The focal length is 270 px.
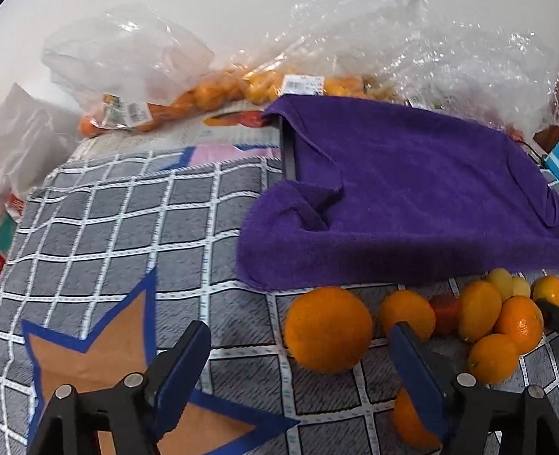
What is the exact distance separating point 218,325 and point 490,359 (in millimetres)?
155

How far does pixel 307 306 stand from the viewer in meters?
0.119

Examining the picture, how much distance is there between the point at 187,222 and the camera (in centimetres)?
19.3

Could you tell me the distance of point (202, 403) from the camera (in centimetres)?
11.2

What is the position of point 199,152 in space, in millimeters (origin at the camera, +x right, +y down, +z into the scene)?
(-80, -74, 255)

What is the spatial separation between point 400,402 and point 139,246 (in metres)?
0.192

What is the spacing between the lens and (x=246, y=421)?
105 mm

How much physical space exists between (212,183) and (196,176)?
21mm

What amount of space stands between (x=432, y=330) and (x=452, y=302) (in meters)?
0.024

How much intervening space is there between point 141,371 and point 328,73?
37.7 centimetres

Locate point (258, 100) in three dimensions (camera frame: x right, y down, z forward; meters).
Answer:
(-0.031, -0.170, 0.335)

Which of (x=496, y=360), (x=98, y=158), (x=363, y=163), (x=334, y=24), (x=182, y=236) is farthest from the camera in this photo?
(x=334, y=24)

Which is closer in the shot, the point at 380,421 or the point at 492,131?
the point at 380,421

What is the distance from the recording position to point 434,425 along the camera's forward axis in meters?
0.054

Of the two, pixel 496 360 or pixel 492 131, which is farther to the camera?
pixel 492 131

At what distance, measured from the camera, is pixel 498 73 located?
23.1cm

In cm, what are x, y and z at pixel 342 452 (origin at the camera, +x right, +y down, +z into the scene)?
(2.8, 10.5, 9.3)

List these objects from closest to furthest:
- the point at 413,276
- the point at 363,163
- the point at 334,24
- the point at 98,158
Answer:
the point at 413,276 → the point at 363,163 → the point at 98,158 → the point at 334,24

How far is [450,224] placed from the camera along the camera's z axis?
19.4 cm

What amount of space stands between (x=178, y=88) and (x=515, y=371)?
1.291 ft

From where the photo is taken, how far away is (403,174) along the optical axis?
233 mm

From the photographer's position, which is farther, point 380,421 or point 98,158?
point 98,158

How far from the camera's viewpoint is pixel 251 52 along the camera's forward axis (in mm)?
325
